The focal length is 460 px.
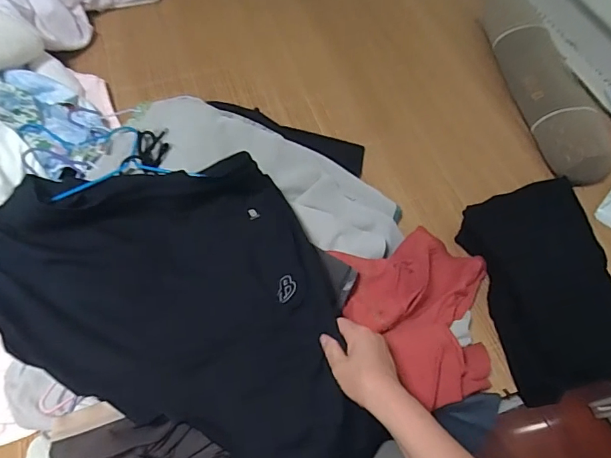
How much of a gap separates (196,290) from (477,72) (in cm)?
75.8

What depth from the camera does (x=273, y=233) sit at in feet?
2.089

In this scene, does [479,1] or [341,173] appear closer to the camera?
[341,173]

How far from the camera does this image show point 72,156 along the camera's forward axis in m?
0.776

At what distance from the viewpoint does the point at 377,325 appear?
0.624m

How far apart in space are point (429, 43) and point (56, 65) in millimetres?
770

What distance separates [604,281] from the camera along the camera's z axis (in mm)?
795

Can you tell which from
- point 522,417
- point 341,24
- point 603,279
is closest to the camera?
point 603,279

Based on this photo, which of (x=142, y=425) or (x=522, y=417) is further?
(x=522, y=417)

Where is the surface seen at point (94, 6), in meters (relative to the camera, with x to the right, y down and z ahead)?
(-0.489, -0.515, 1.060)

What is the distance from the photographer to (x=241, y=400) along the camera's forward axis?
1.877ft

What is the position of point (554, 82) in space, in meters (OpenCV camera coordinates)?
(0.508, -0.298, 0.929)

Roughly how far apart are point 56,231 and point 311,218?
37.0 cm

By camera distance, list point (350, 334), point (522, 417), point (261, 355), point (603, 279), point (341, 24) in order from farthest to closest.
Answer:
point (522, 417)
point (341, 24)
point (603, 279)
point (261, 355)
point (350, 334)

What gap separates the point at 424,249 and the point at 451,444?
34.8cm

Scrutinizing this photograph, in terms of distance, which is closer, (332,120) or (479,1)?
(332,120)

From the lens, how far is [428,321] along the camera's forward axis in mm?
653

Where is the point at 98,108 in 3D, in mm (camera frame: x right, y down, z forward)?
(-422, -246, 931)

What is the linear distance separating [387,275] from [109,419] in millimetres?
409

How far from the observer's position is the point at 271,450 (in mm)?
554

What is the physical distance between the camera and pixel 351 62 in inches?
34.95

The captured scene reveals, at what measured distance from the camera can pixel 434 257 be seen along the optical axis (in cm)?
76.9

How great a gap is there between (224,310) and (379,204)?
0.361 m
